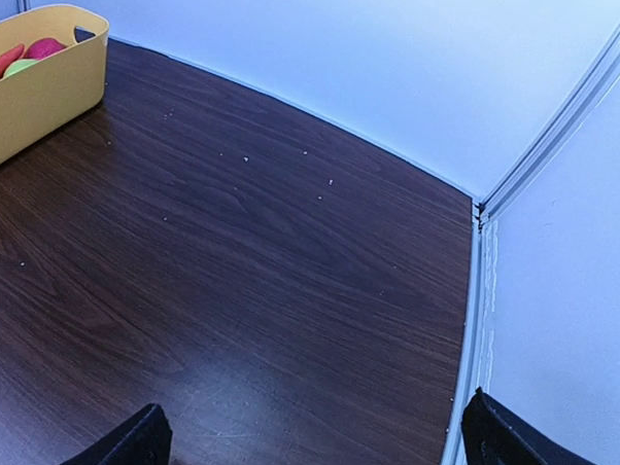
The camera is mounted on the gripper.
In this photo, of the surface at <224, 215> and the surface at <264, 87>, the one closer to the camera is the surface at <224, 215>.
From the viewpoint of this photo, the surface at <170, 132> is 424 mm away.
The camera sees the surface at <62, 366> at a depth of 227 mm.
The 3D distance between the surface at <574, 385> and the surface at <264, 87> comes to 599 mm.
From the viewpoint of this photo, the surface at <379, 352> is 324 mm away.
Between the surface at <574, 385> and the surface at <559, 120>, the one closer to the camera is the surface at <574, 385>.
